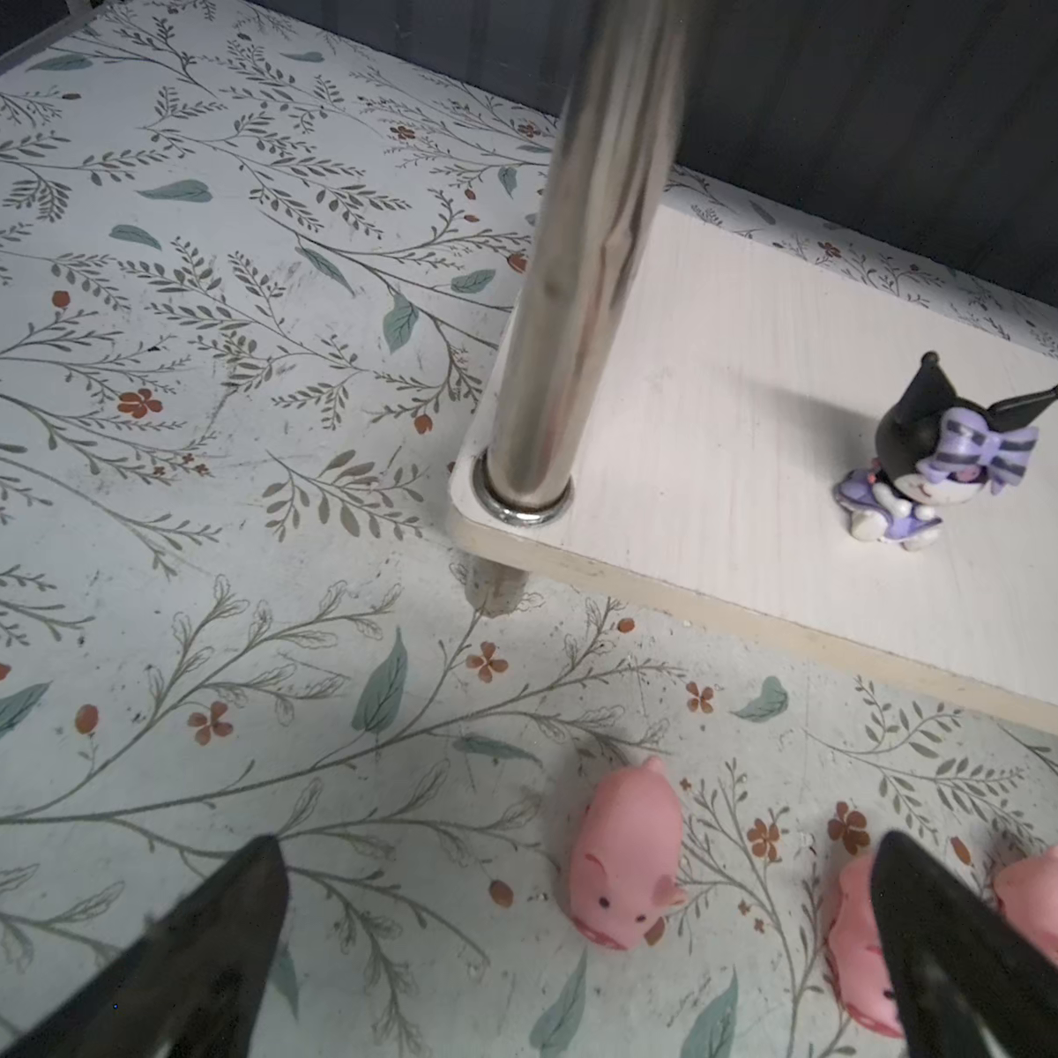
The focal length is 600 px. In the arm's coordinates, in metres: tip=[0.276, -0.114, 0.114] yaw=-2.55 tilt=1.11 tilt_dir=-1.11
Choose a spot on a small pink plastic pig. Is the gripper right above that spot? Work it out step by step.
Small pink plastic pig: at (627, 850)
Going straight down, the gripper lands at: (485, 926)
Offset right in the image ≈ 0.036 m
Offset up in the image ≈ 0.017 m
Image right, in the arm's axes = (cos(yaw), sin(yaw)) = (cos(-2.55), sin(-2.55)) = (-0.830, -0.558)
Image up, in the arm's axes = (-sin(yaw), cos(yaw)) = (0.558, -0.830)
Move = offset right · image right + offset up · image up = 0.036 · (-0.830, -0.558) + 0.017 · (0.558, -0.830) = (-0.020, -0.034) m
New position = tip + move = (0.276, -0.114) + (-0.020, -0.034) = (0.256, -0.148) m
Length of the move = √((-0.020)² + (-0.034)²) = 0.039 m
Lined up (within 0.02 m)? 0.039 ≥ 0.02, so no
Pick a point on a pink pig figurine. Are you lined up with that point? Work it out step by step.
Pink pig figurine: at (856, 953)
Going straight down, the gripper lands at: (485, 926)
Offset right in the image ≈ 0.112 m
Offset up in the image ≈ -0.008 m
Image right, in the arm's axes = (cos(yaw), sin(yaw)) = (cos(-2.55), sin(-2.55)) = (-0.830, -0.558)
Image up, in the arm's axes = (-sin(yaw), cos(yaw)) = (0.558, -0.830)
Move = offset right · image right + offset up · image up = 0.112 · (-0.830, -0.558) + (-0.008) · (0.558, -0.830) = (-0.097, -0.056) m
New position = tip + move = (0.276, -0.114) + (-0.097, -0.056) = (0.179, -0.170) m
Length of the move = √((-0.097)² + (-0.056)²) = 0.112 m
Lined up (within 0.02 m)? 0.112 ≥ 0.02, so no
